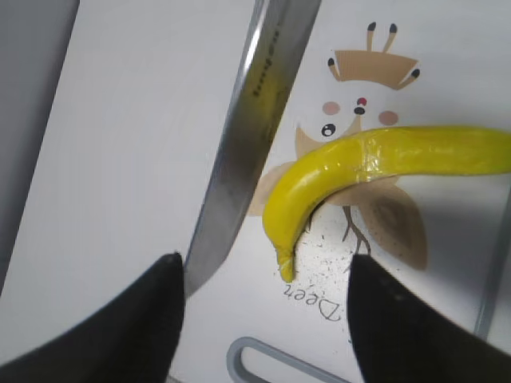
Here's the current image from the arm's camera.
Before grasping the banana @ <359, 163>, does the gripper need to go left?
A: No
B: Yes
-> A
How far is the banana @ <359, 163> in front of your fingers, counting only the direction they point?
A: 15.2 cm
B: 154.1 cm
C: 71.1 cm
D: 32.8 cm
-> A
